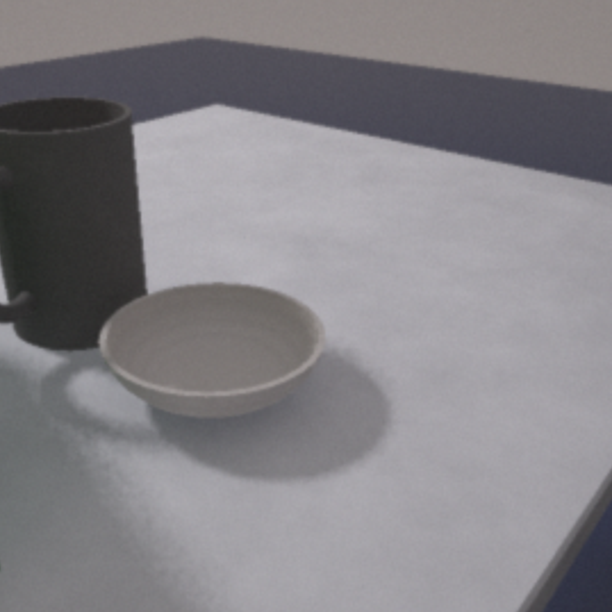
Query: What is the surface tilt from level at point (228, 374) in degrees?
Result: 0°
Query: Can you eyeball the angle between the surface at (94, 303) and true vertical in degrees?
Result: 0°
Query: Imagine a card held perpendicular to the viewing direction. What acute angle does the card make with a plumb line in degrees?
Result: 28°
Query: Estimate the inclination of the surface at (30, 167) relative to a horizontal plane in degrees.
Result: 90°
